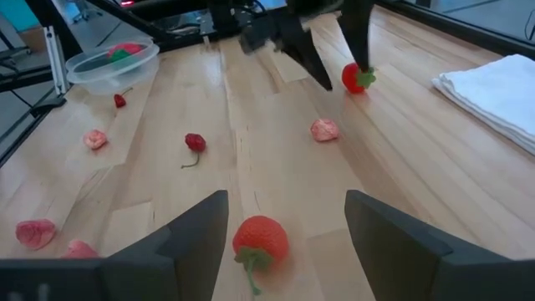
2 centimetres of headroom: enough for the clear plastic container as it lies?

no

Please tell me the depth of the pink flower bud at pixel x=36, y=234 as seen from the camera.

~25.5 centimetres

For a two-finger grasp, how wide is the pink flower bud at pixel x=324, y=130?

~2.8 centimetres

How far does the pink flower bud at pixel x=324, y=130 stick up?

~1.7 centimetres

